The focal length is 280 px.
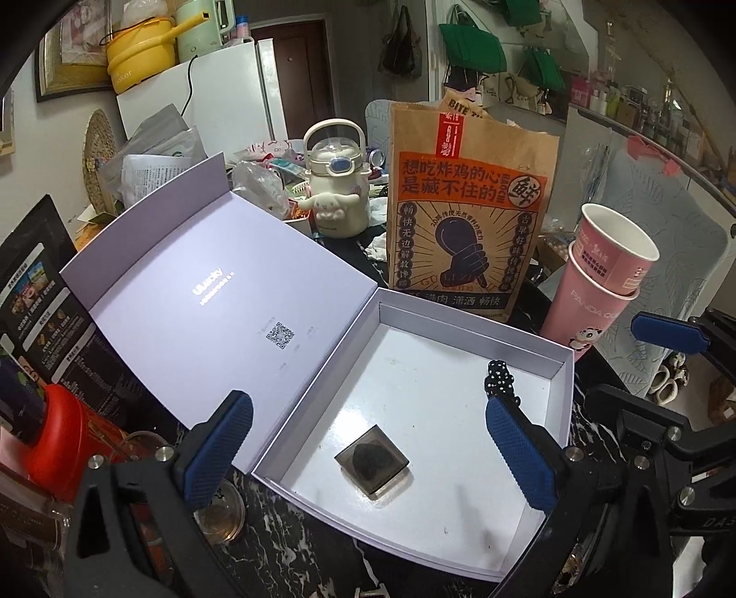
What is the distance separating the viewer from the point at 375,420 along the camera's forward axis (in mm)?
254

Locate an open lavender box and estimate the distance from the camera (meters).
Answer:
[520, 338], 0.251 meters

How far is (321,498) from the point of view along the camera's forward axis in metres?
0.204

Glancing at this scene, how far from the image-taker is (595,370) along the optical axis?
262 millimetres

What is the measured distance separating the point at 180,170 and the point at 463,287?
0.429 metres

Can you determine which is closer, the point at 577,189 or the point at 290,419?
the point at 290,419

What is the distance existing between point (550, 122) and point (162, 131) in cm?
216.6

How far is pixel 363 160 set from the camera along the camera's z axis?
1.285ft

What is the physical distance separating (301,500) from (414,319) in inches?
8.35

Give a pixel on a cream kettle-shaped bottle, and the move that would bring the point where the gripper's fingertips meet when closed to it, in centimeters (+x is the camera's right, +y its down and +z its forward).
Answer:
(338, 188), offset (-4.1, -21.3, 25.2)

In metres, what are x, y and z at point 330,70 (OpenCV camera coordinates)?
(-0.454, -3.007, 2.548)

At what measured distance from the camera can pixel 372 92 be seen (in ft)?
6.903

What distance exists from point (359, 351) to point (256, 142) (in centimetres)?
78.0

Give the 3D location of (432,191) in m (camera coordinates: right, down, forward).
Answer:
(0.056, -0.102, 0.221)

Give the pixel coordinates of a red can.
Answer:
(60, 441)

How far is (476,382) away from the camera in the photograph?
0.272 metres

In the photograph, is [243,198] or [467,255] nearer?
[467,255]

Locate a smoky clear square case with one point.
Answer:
(371,461)

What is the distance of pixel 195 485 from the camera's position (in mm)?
58

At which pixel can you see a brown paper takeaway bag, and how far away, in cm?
(468, 207), 22.8 cm

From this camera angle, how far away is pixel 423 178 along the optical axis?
212mm

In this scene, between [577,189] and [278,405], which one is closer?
[278,405]
